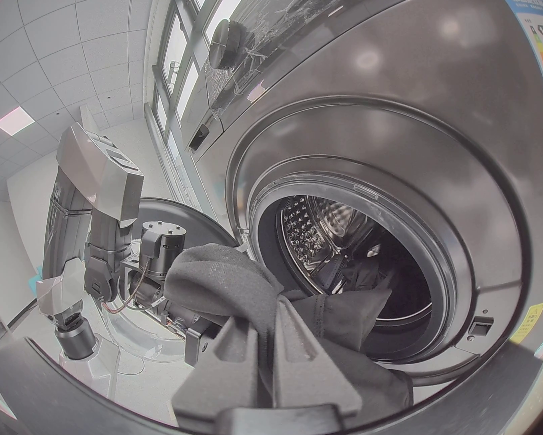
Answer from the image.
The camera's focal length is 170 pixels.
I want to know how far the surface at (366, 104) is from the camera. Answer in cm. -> 9.5 centimeters
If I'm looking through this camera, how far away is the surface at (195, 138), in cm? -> 30.3 centimeters
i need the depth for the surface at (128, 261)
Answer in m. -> 0.186 meters
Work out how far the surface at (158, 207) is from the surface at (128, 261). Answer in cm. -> 15.3 centimeters
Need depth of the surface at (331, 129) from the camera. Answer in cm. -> 13.0 centimeters
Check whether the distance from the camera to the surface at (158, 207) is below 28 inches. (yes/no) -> yes
